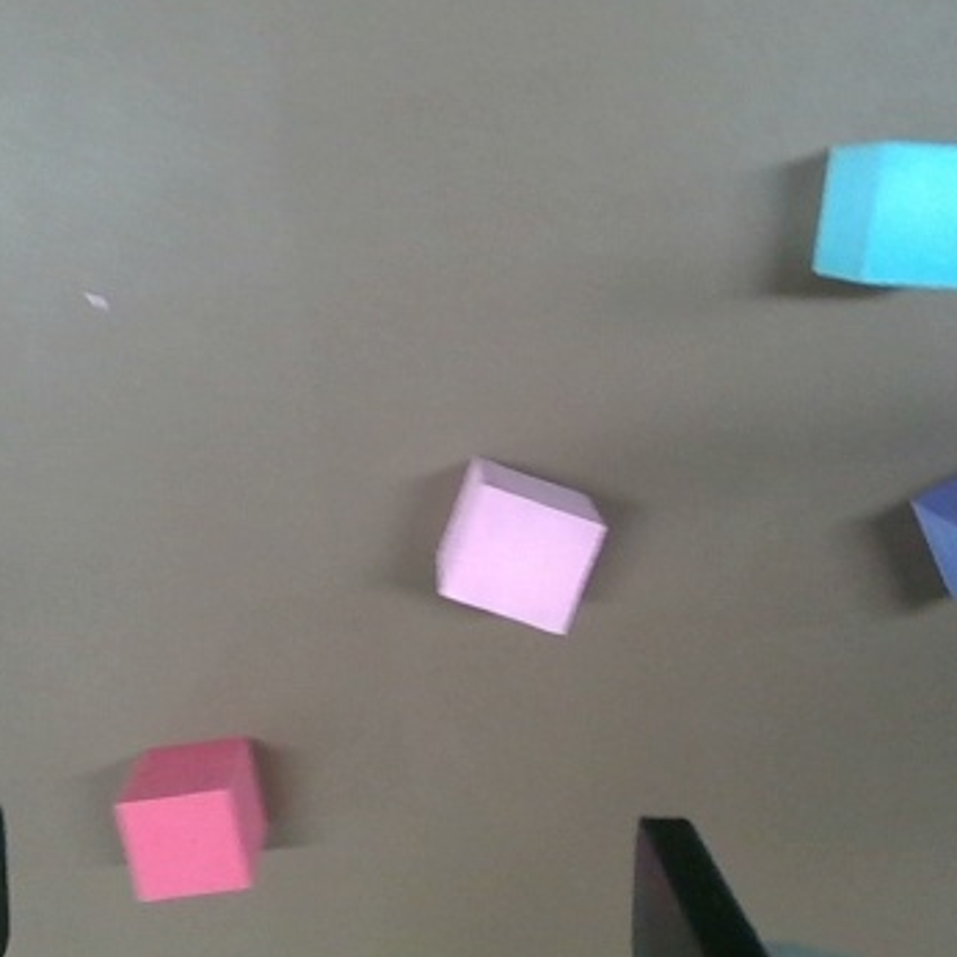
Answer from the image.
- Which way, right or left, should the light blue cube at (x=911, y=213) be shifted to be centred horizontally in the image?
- Left.
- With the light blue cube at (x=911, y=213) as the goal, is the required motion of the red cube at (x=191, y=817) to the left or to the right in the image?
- Right.
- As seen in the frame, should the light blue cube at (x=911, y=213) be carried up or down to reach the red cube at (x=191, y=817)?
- Down.
